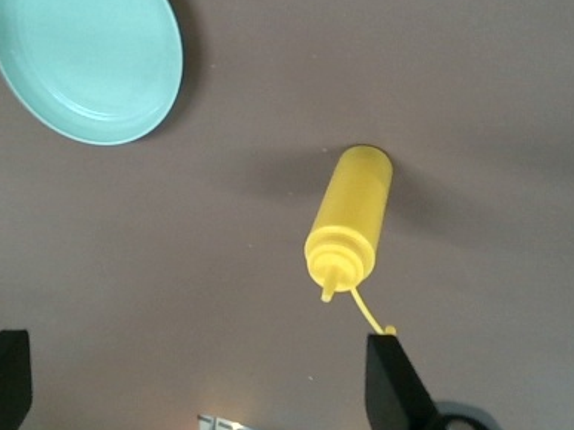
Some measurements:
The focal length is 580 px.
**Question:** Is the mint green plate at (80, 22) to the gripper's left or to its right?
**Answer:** Left for the mint green plate at (80, 22).

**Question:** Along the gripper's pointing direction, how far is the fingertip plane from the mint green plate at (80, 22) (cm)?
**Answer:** Looks like 38.2 centimetres.

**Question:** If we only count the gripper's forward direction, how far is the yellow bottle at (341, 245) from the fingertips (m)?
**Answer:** The yellow bottle at (341, 245) is 0.205 metres ahead.

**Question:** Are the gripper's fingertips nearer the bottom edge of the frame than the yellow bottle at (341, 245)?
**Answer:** Yes.

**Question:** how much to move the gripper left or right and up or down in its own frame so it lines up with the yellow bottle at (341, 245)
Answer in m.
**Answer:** Move 0.078 metres to the right and 0.034 metres down.

